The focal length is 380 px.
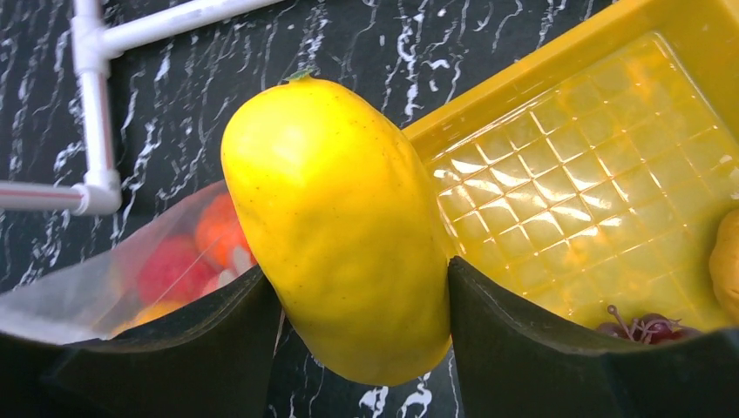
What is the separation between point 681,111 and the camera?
11.20 inches

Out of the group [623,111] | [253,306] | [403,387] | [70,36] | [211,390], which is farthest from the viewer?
[70,36]

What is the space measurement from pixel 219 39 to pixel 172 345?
43.6 centimetres

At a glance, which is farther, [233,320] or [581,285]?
[581,285]

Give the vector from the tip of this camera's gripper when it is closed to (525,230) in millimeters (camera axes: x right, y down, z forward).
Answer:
(138, -3, 167)

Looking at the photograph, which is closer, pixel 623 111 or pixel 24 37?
pixel 623 111

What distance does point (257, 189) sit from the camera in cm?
9.4

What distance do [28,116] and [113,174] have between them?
0.197 metres

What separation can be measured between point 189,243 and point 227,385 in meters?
0.300

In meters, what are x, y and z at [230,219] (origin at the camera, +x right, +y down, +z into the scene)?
(-0.130, 0.006, 0.351)

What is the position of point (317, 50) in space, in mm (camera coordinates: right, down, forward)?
(-53, -165, 381)

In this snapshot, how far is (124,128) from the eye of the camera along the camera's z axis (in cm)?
45.6

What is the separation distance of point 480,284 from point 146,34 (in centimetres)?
47.6

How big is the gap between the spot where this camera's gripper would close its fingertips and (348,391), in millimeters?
264

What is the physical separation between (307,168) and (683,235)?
31.8 cm

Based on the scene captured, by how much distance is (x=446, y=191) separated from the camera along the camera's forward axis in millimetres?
335

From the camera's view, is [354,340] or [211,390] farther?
[354,340]

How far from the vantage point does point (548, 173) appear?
31.2 centimetres

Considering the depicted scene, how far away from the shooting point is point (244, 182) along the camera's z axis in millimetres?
95

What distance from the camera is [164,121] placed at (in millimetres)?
437

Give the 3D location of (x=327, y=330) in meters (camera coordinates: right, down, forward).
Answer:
(-0.014, 0.037, 0.120)

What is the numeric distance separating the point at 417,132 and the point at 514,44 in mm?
130

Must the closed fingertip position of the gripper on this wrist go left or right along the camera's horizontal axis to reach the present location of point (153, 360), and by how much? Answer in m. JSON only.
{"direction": "left", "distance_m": 0.025}

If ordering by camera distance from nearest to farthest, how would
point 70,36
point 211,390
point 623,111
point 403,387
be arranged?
1. point 211,390
2. point 623,111
3. point 403,387
4. point 70,36

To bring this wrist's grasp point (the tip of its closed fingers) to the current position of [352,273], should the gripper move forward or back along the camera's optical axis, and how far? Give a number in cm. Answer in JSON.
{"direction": "back", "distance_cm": 4.4}

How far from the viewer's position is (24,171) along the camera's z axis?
0.506 m

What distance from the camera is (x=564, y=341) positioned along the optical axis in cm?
6.4
